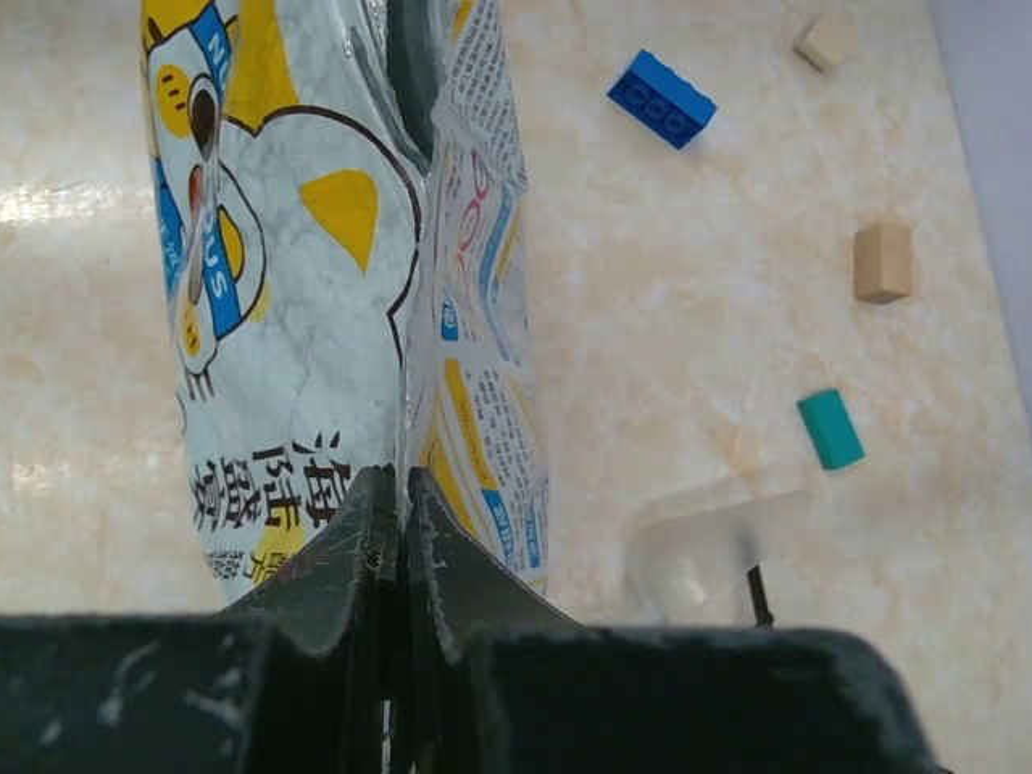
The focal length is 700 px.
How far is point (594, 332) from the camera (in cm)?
44.6
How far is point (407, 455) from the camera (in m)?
0.143
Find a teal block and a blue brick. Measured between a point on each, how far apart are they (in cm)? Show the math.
Teal block: at (824, 415), depth ≈ 45.9 cm
Blue brick: at (658, 97), depth ≈ 45.4 cm
Offset across the image ≈ 23.6 cm
Depth offset = 45.9 - 45.4 = 0.5 cm
Total distance = √(offset across the image² + depth offset²) = √(23.6² + 0.5²) = 23.6 cm
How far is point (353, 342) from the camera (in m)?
0.155
